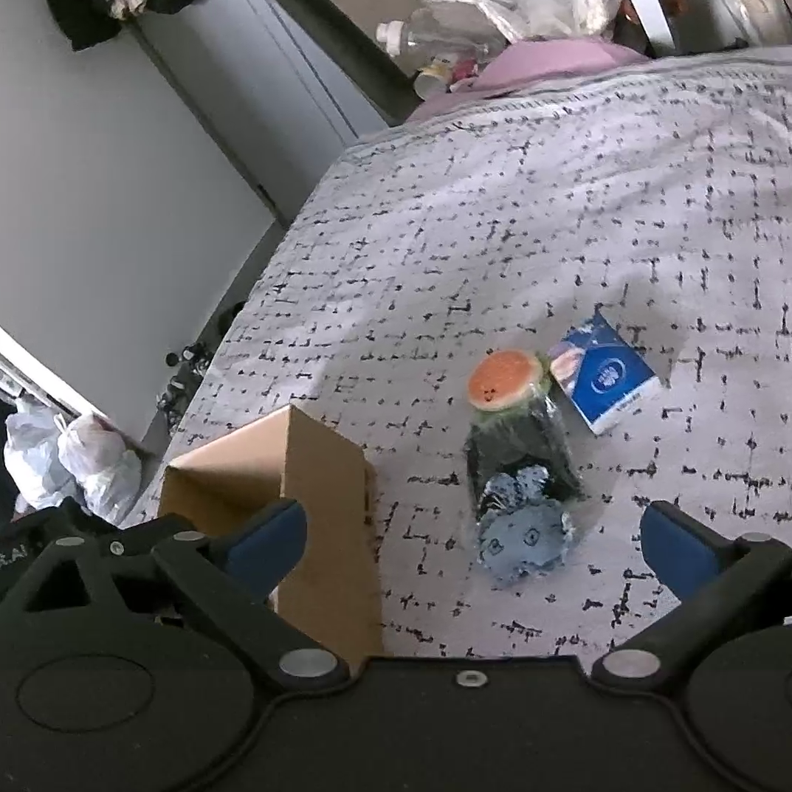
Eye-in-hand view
> Say the blue round plush near <522, 542> is blown rightward. Does it drift toward the middle or the edge of the image?
[A] the middle
[B] the edge
[B]
> If this photo were cut into a left photo and a right photo, which one, left or right, would the blue round plush near <522, 542> mostly fit into?
[A] right
[B] left
[A]
